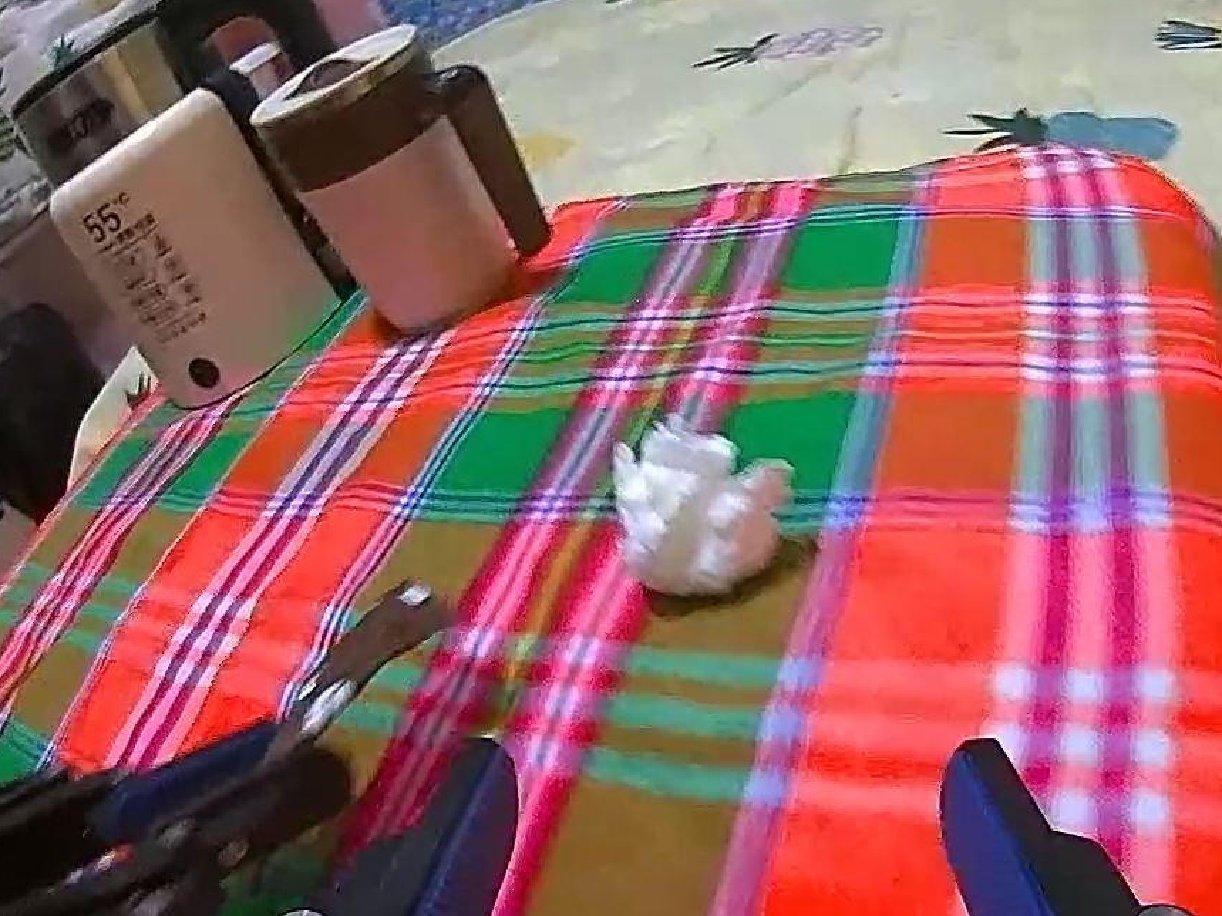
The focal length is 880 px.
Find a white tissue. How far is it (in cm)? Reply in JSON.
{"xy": [699, 525], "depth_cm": 22.3}
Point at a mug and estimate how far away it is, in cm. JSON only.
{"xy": [406, 165], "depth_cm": 33.8}
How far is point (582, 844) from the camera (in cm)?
19.5
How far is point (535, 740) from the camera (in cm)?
21.9
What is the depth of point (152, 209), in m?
0.359
